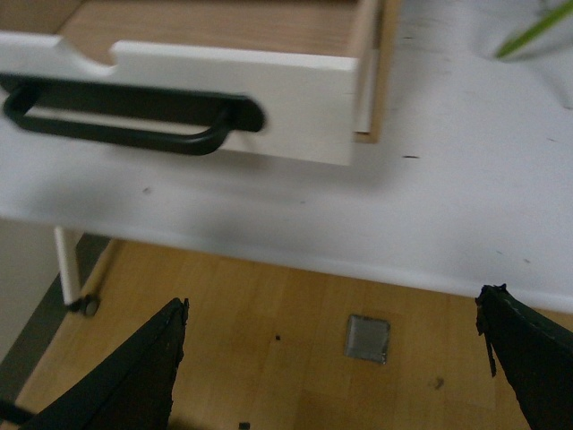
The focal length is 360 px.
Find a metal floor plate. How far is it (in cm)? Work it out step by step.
Pixel: (367, 338)
Edge pixels: (363, 359), (371, 318)
Apparent span = sqrt((371 - 363)^2 + (359 - 318)^2) = 42 px
Real span: about 12.1 cm
Distance = focal length * real span / apparent span = 360 * 12.1 / 42 = 103.7 cm
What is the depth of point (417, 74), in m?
0.454
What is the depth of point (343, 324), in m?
1.073
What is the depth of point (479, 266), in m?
0.318
